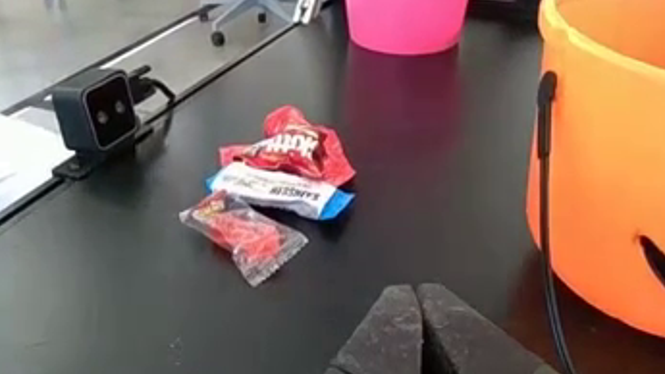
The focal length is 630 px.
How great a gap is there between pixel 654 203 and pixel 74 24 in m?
3.541

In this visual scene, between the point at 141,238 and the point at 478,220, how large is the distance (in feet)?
0.642

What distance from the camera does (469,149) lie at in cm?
44.7

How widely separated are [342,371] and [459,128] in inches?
16.57

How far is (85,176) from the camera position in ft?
1.342

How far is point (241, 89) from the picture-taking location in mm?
535

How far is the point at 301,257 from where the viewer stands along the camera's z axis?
34.0cm

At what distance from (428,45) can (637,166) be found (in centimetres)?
37.9

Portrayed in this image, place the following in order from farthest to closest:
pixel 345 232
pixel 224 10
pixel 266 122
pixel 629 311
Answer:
pixel 224 10, pixel 266 122, pixel 345 232, pixel 629 311

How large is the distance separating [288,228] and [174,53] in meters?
2.976

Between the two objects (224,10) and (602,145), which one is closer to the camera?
(602,145)

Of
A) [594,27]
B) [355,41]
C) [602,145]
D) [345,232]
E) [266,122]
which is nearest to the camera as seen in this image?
[602,145]

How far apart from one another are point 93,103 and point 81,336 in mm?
176

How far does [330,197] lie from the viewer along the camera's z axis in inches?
14.35

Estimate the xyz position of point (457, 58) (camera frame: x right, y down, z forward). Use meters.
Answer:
(0.121, -0.122, 0.603)

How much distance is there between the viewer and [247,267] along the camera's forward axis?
12.93 inches

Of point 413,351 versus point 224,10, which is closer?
point 413,351

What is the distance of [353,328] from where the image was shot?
29.3cm

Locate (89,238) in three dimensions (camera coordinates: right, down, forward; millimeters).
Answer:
(-136, 29, 354)

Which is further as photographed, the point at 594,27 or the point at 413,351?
the point at 594,27

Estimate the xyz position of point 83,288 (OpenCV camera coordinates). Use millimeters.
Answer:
(-125, 51, 316)

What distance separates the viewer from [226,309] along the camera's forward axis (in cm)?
30.5

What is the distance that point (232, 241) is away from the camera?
1.110 feet
